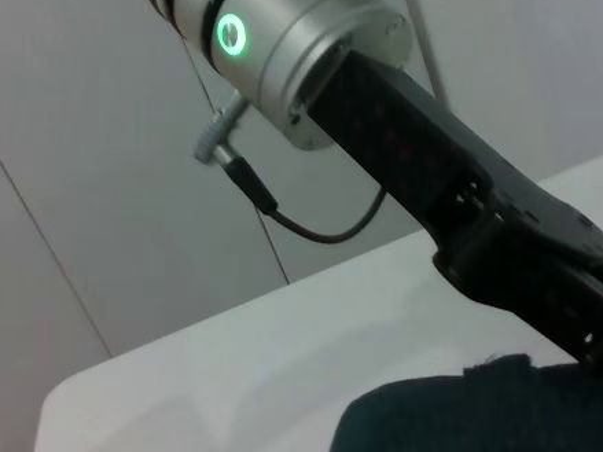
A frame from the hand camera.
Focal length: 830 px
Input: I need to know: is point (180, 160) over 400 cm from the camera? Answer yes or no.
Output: no
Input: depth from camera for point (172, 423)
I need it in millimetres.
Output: 586 mm
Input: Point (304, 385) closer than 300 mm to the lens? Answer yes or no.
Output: no
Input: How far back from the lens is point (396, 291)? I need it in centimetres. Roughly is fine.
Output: 64 cm
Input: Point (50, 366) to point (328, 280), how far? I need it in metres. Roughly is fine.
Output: 1.12 m
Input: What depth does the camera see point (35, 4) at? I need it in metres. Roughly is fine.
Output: 1.43 m
